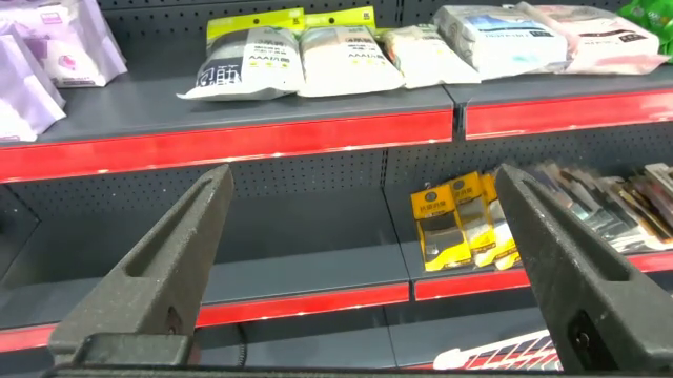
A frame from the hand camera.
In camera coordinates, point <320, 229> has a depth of 32.1 in.
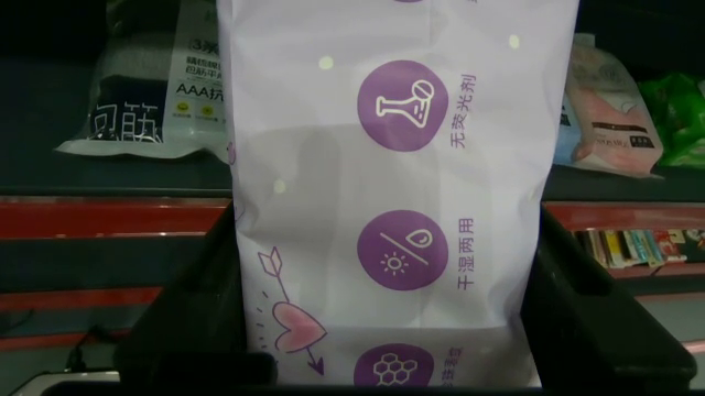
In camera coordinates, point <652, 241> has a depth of 35.5 in.
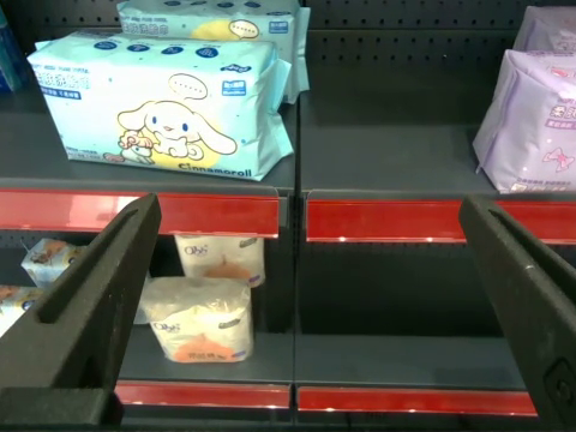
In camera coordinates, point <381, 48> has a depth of 22.1 in.
